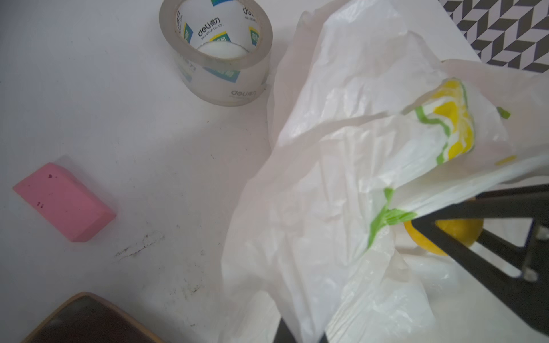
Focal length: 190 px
[request] If the tape roll were picked up and set down at the pink eraser block at (69, 209), which way would it have moved across the image: left or right?
[reply] Left.
[request] i need to know: does the pink eraser block at (69, 209) go farther from the camera or closer to the camera when it's moved to the tape roll?
[reply] Farther.
[request] Image-space vertical direction needed to move the pink eraser block at (69, 209) onto the tape roll: up or down?
[reply] Up.
